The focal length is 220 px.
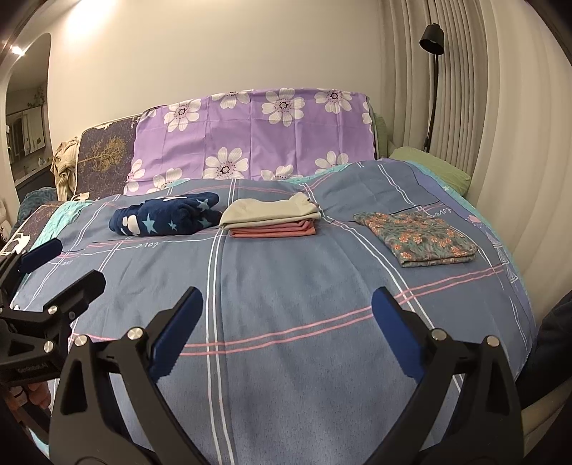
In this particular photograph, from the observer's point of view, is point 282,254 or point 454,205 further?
point 454,205

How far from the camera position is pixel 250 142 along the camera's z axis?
109.9 centimetres

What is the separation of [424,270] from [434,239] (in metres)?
0.089

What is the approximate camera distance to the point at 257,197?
793 millimetres

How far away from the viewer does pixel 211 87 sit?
42.20 inches

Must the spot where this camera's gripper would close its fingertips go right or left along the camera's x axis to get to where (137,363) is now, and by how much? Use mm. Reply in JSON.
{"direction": "left", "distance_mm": 52}

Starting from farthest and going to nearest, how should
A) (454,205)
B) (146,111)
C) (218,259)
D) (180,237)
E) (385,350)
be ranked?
(146,111), (454,205), (180,237), (218,259), (385,350)

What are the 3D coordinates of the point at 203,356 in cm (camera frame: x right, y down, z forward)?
(-11.1, 17.3, 24.1)

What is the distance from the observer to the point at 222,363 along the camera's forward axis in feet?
0.774

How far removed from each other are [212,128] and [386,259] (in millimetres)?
1080

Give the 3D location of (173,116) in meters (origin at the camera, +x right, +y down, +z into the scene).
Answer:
(-0.666, -0.647, 1.040)

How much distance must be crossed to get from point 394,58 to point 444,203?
3.878 ft

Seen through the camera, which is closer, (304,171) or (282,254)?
(282,254)

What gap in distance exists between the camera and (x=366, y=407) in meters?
0.178

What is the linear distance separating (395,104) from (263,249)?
1425 mm

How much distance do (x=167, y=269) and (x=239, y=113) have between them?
0.989 meters

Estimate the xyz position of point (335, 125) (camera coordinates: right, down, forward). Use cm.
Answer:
(27.5, -58.1, 114.8)

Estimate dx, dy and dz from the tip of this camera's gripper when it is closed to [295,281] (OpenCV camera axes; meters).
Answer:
(0.013, 0.055, 0.232)

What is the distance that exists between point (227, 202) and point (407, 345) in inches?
28.67

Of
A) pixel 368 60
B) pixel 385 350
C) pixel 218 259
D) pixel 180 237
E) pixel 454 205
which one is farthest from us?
pixel 368 60

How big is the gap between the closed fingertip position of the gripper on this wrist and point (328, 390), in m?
0.181

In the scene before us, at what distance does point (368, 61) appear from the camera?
3.799 feet

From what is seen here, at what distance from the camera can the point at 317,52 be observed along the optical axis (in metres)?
1.085

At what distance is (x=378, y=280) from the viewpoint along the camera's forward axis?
33.5cm

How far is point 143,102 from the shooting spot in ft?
3.300

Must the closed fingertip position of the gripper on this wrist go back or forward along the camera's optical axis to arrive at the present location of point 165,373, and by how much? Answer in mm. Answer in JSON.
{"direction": "back", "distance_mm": 66}

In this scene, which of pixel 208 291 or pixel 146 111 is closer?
pixel 208 291
